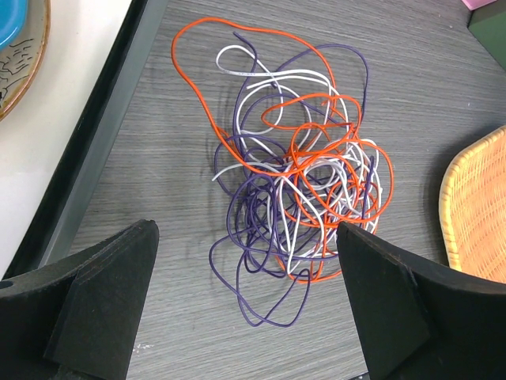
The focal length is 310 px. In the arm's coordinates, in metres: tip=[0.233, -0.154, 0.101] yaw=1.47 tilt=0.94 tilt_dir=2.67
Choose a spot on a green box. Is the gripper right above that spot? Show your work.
Green box: pixel (487, 24)
Where the gripper would land: (195, 213)
Gap right in the picture ~ 0.321 m
Gap up in the picture ~ 0.196 m
Picture right, in the arm's axes = (cos(yaw), sin(yaw)) = (cos(1.47), sin(1.47)) = (0.101, 0.995)
Picture up, in the arm's axes = (-sin(yaw), cos(yaw)) = (-0.995, 0.101)
Move = gap right * picture right + gap up * picture up = 0.321 * (0.101, 0.995) + 0.196 * (-0.995, 0.101) = (-0.163, 0.339) m
New position = tip + move = (0.233, -0.154) + (-0.163, 0.339) = (0.070, 0.185) m
Length of the move = sqrt((-0.163)**2 + 0.339**2) = 0.376 m
Lined up (within 0.02 m)? 0.376 >= 0.02, so no
